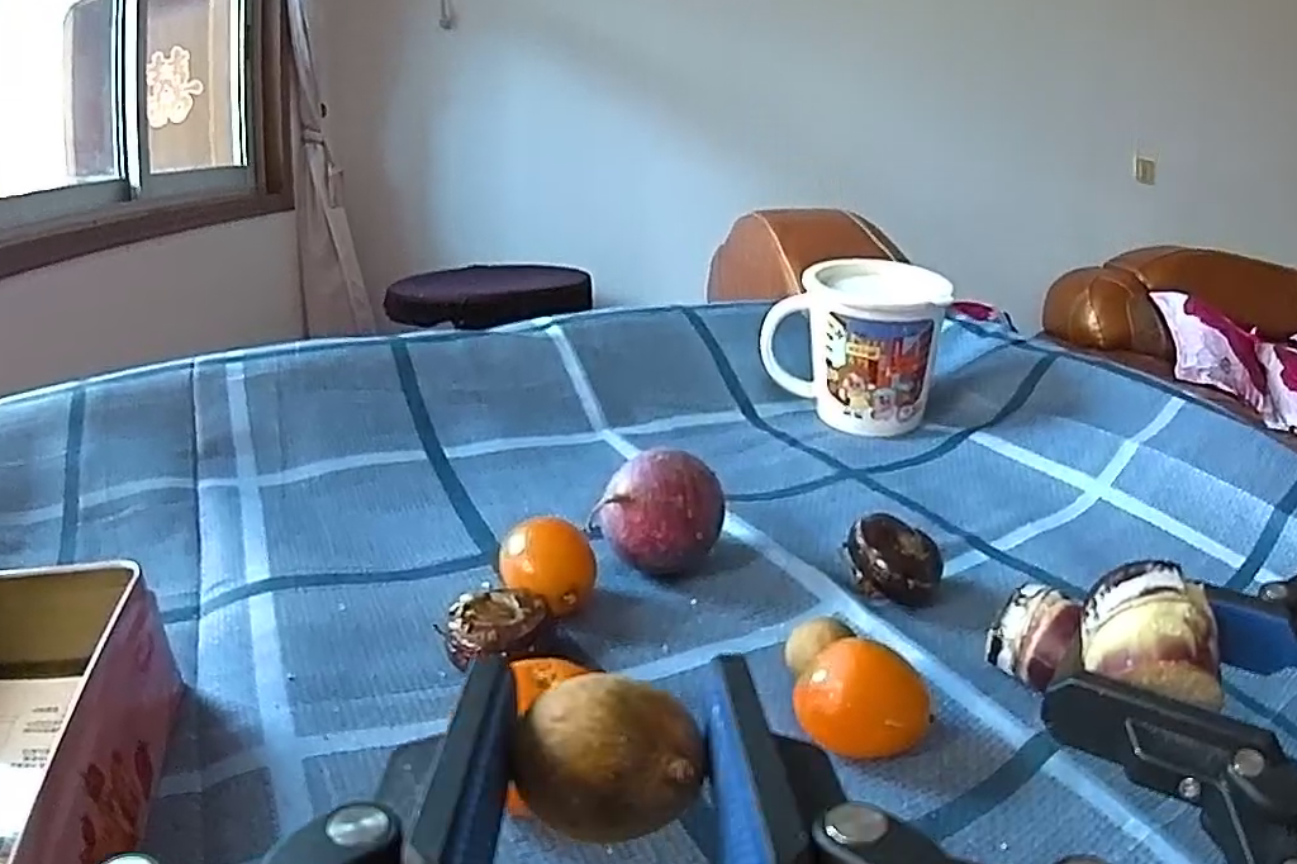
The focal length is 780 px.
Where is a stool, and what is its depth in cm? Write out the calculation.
Position in the image: (471, 298)
Edge pixels: (385, 297), (592, 297)
Apparent size = 592 − 385 = 207 px
Actual size ≈ 58.3 cm
Depth = focal length × actual size ÷ apparent size = 780 × 58.3 ÷ 207 = 219.7 cm
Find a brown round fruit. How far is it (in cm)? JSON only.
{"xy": [604, 755], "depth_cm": 10.1}
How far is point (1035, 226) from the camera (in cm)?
232.6
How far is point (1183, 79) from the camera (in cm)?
201.3
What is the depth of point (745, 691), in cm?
10.7
